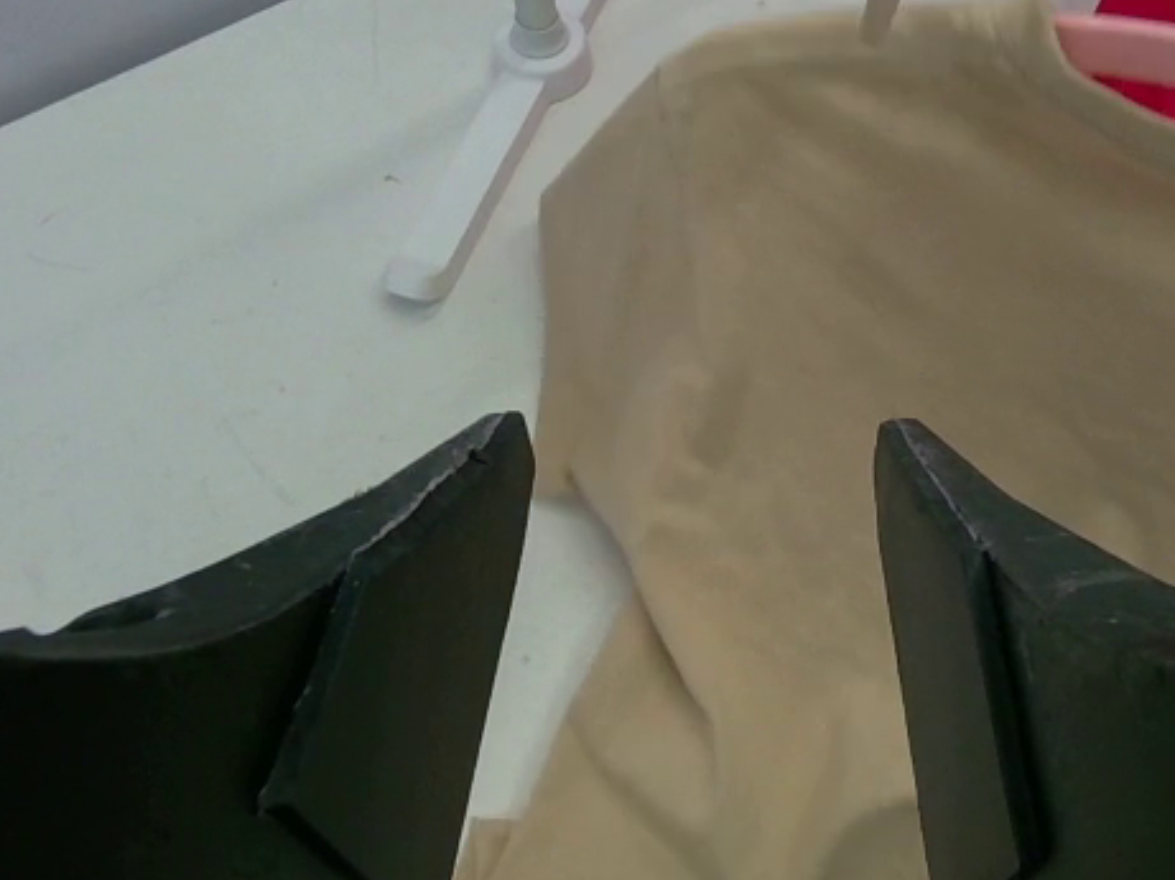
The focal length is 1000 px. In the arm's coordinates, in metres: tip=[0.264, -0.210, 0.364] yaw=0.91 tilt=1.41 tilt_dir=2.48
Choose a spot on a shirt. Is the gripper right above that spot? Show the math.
Shirt: at (1010, 368)
Where the gripper would land: (696, 750)
Gap right in the image ≈ 0.113 m
Gap up in the image ≈ 0.113 m
Image right, in the arm's axes = (cos(yaw), sin(yaw)) = (cos(0.91), sin(0.91)) = (0.614, 0.790)
Image up, in the arm's axes = (-sin(yaw), cos(yaw)) = (-0.790, 0.614)
Move = gap right · image right + gap up · image up = 0.113 · (0.614, 0.790) + 0.113 · (-0.790, 0.614) = (-0.020, 0.159) m
Target = tip + move = (0.264, -0.210) + (-0.020, 0.159) = (0.244, -0.051) m
Length of the move = √((-0.020)² + 0.159²) = 0.160 m
Lined up (within 0.02 m)? 0.160 ≥ 0.02, so no
